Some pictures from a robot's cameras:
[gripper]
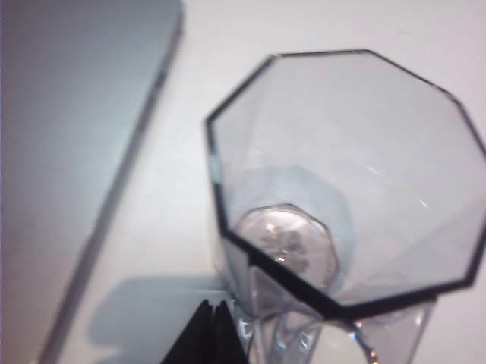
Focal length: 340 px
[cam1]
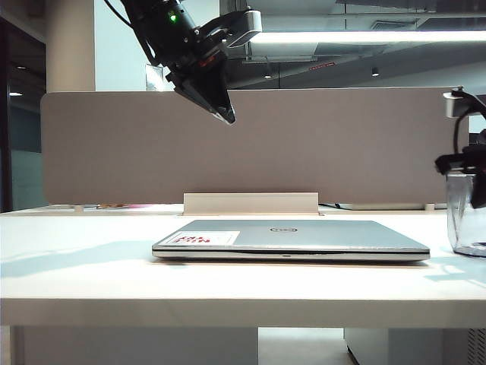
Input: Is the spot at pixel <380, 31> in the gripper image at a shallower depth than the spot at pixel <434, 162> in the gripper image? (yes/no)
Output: No.
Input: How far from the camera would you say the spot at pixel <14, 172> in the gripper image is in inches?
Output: 6.5 inches.
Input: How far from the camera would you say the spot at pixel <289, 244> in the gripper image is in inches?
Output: 7.1 inches.
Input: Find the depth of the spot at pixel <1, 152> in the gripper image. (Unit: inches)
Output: 6.7 inches.
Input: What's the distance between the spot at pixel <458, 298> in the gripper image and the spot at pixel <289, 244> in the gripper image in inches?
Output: 3.6 inches.
